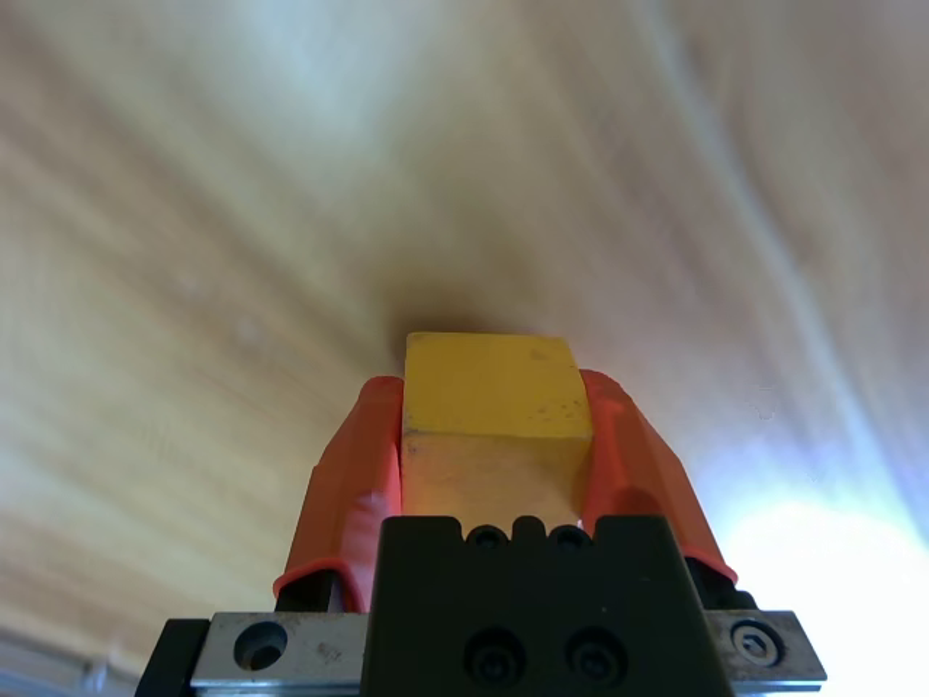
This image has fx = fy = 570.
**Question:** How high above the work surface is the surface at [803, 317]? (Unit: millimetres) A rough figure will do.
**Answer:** 0 millimeters.

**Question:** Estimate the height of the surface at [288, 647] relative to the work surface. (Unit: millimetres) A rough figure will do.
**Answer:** 84 millimeters.

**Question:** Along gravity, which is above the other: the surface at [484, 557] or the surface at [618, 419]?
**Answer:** The surface at [484, 557].

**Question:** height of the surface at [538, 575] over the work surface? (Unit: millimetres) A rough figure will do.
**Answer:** 79 millimeters.

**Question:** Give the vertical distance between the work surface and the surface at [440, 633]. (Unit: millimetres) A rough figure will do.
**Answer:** 88 millimeters.

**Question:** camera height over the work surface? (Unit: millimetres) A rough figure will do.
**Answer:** 121 millimeters.

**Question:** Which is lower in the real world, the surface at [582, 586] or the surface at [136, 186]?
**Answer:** The surface at [136, 186].

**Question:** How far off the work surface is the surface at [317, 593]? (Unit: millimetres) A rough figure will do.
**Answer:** 74 millimeters.

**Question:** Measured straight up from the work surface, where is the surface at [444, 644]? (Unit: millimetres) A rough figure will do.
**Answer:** 89 millimeters.

